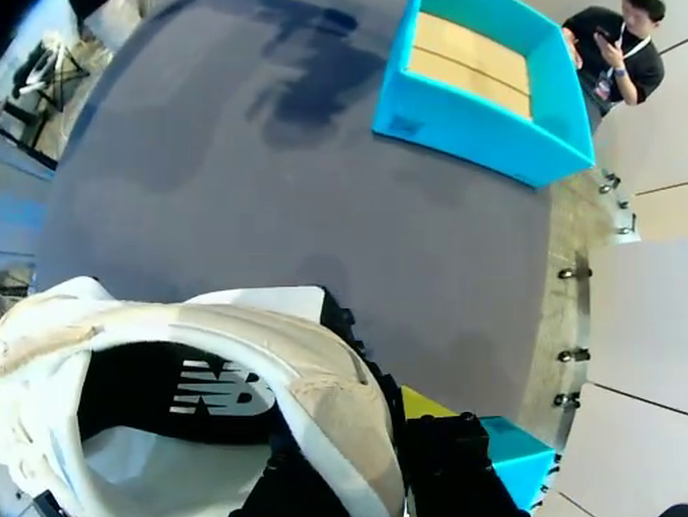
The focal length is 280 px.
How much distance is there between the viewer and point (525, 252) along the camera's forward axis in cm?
39.4

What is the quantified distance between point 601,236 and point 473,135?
1.831 metres

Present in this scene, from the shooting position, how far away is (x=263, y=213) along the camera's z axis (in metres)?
0.362

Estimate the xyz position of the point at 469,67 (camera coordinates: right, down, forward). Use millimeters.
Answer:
(218, -369, 409)

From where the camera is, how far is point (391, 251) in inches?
14.69

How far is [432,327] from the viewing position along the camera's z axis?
0.370 m

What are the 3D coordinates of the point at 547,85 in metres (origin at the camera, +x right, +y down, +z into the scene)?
(0.364, -0.346, 0.360)

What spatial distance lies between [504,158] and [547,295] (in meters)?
1.274

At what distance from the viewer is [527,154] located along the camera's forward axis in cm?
31.6

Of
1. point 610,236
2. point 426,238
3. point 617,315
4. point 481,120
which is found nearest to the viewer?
point 481,120

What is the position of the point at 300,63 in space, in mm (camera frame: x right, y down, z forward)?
(-81, -321, 385)

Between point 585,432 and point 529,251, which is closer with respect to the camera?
point 529,251

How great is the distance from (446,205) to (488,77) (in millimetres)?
301

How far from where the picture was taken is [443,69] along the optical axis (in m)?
0.402

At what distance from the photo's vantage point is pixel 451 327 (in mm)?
372

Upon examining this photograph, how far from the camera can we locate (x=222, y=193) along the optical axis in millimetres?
359

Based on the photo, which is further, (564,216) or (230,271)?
(564,216)

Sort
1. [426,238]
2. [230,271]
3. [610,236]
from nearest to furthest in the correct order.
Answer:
[230,271] → [426,238] → [610,236]

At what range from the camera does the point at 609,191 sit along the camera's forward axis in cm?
136.2

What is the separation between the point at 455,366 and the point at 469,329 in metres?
0.060

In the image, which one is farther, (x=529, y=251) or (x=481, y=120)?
(x=529, y=251)

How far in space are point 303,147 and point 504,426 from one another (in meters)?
0.510

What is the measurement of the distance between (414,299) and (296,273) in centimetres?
15.9
